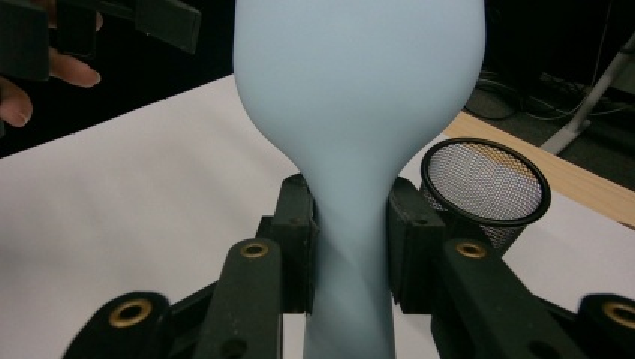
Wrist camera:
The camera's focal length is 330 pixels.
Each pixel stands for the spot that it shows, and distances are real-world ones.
> Any idea how far pixel <502, 166> is from pixel <184, 165>?
They're about 33.4 cm apart.
> What is the depth value of pixel <355, 160>?
Depth: 7.9 cm.
> How big is the depth gap between pixel <502, 166> and pixel <300, 24>?
19.3 cm, approximately.
> What's the depth to pixel <601, 159>?
I'd say 135.4 cm.
> Estimate how far pixel <601, 159> lies from pixel <355, 160> in the physical scene.
roughly 174.1 cm
> Need depth of pixel <476, 280> from the camera.
It's 6.0 cm away.
> Tell me how far it is between pixel <476, 280> and pixel <300, 24>.
roughly 6.3 cm
> What's the depth to pixel <503, 193>?
26.6 cm, roughly.
